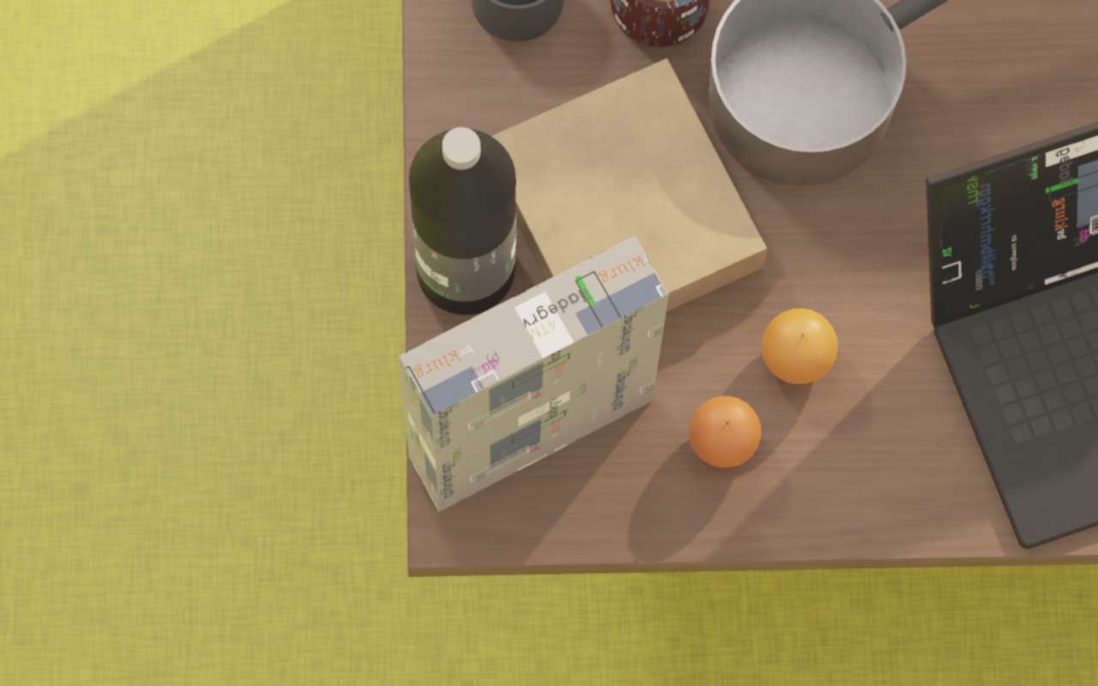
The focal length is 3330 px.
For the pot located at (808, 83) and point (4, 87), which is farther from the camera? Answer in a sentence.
Point (4, 87) is deeper.
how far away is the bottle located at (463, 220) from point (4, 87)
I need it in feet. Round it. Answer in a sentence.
I get 4 feet.
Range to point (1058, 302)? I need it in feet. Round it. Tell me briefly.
10 feet from the camera.
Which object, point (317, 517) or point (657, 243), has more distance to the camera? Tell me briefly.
Point (317, 517).
